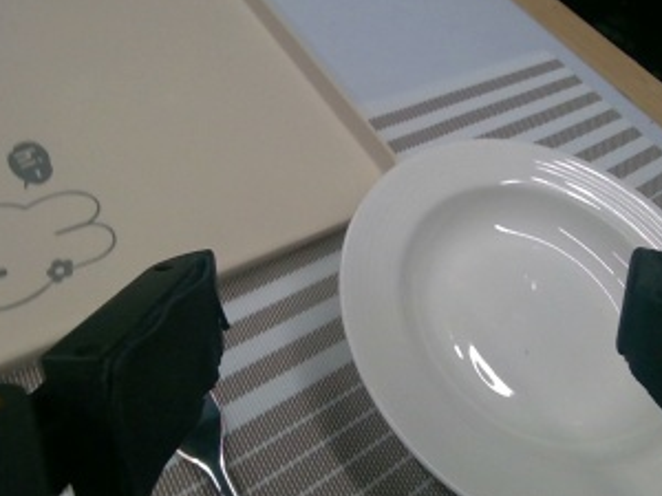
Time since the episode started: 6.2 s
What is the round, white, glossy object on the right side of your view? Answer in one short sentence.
It is a white plate with a wide rim.

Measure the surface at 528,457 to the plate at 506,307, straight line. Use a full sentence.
The estimated distance from the plate at 506,307 to the surface at 528,457 is 3.1 in.

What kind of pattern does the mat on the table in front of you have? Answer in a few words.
Grey-brown and white stripes.

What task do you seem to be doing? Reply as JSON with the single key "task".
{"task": "handling or arranging tableware on a table"}

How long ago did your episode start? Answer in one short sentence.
The episode started 6.2 s ago.

